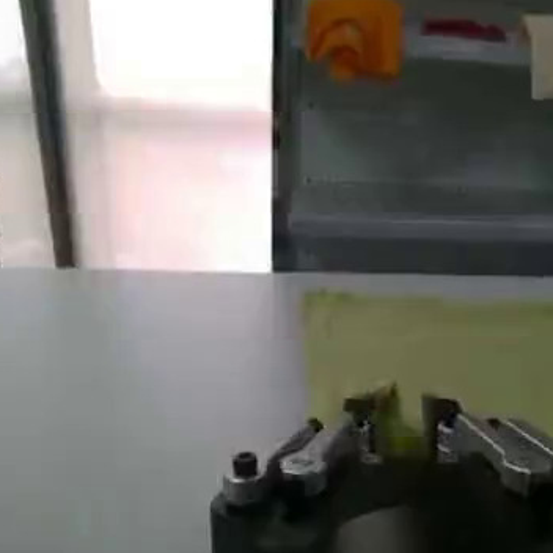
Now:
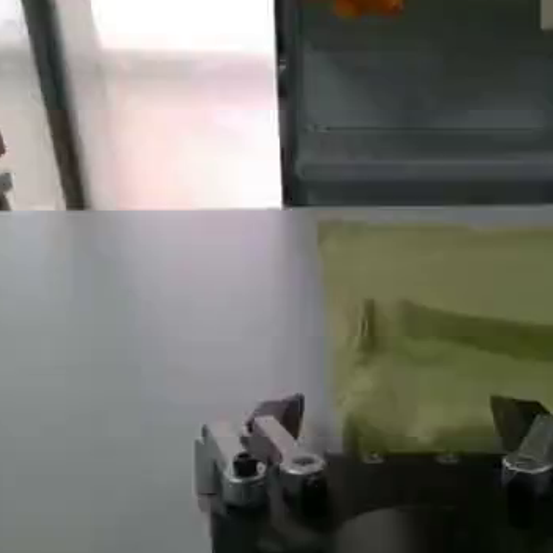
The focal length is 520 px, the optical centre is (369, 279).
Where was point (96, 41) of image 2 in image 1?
[97, 86]
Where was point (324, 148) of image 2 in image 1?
[317, 200]
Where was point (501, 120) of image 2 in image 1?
[493, 179]
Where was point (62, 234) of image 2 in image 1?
[48, 293]
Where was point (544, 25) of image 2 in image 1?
[535, 95]
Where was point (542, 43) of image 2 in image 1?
[534, 108]
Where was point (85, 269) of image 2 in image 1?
[65, 335]
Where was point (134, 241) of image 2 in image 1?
[119, 304]
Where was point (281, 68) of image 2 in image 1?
[277, 124]
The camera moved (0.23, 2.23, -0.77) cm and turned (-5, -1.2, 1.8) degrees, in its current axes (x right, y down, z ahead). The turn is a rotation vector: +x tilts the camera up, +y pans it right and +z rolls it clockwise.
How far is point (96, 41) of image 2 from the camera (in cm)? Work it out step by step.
In image 1: (97, 86)
Lens distortion: small
Without the rotation = (97, 86) rotated by (5, 1.2, -1.8) degrees = (94, 44)
Shift in y = 44 - 41 = 3 px, too small to triangulate
Depth ≈ 148.0 cm
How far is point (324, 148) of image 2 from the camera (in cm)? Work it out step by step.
In image 1: (317, 200)
Lens distortion: small
Without the rotation = (317, 200) rotated by (5, 1.2, -1.8) degrees = (324, 155)
Shift in y = 155 - 148 = 7 px, too small to triangulate
Depth ≈ 119.0 cm
